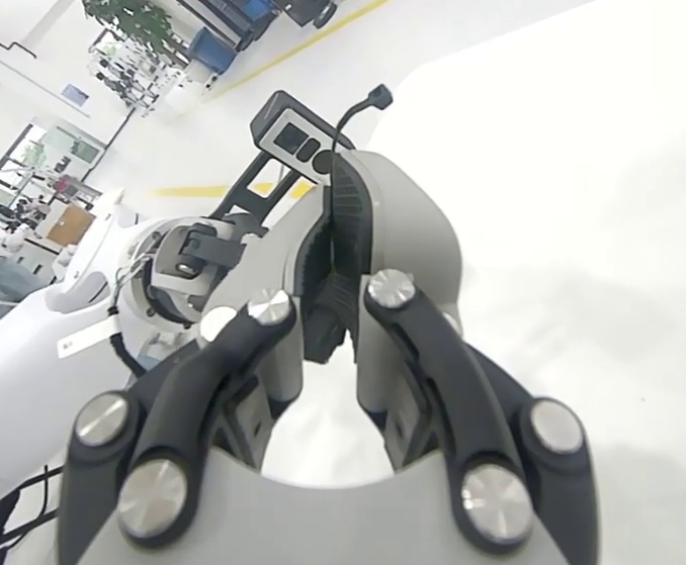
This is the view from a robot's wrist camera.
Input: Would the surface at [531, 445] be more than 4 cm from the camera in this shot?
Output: Yes.
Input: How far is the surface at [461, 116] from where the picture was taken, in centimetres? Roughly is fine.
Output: 49 cm from the camera.
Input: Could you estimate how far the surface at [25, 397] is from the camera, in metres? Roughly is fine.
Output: Roughly 0.29 m.
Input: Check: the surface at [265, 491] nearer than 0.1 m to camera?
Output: Yes.
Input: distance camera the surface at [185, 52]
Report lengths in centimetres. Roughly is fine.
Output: Maybe 468 cm.
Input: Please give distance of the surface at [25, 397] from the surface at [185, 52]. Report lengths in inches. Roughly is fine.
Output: Approximately 214 in.
